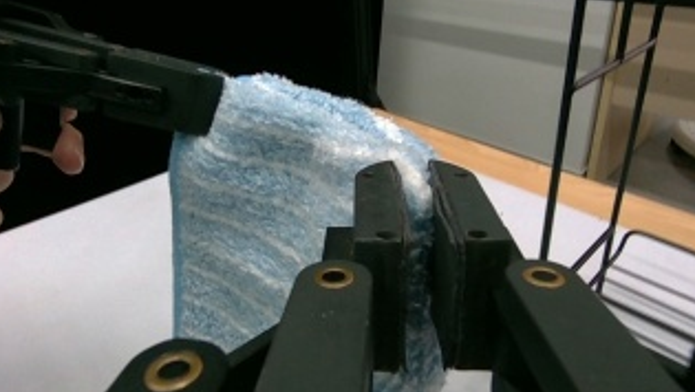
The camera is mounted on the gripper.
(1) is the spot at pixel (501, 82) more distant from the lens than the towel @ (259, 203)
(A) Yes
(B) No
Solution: A
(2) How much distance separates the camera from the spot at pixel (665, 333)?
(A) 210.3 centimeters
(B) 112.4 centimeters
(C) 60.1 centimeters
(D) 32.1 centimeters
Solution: D
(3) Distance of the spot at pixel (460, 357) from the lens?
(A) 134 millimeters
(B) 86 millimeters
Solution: B
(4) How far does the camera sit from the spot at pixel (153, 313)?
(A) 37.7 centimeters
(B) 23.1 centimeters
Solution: A
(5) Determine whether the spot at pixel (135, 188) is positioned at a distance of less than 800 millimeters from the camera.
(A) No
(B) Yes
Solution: B
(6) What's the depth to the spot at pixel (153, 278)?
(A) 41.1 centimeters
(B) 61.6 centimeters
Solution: A
